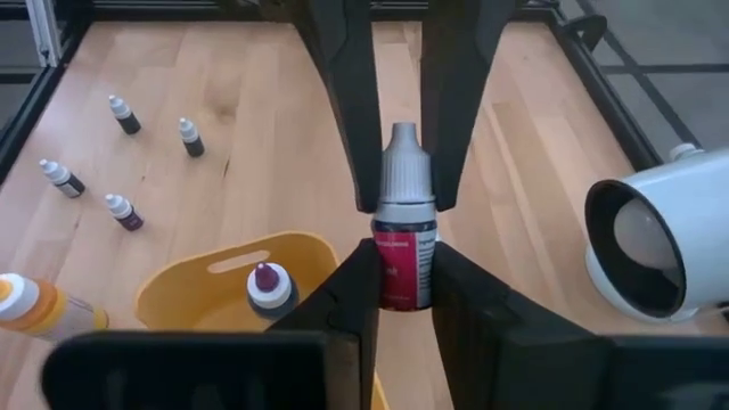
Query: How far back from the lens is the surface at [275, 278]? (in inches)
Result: 9.4 inches
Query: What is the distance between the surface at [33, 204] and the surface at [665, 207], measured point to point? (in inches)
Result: 21.8 inches
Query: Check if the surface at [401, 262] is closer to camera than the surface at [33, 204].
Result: yes
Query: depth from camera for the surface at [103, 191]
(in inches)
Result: 15.3 inches
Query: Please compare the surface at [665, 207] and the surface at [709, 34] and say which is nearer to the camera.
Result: the surface at [665, 207]
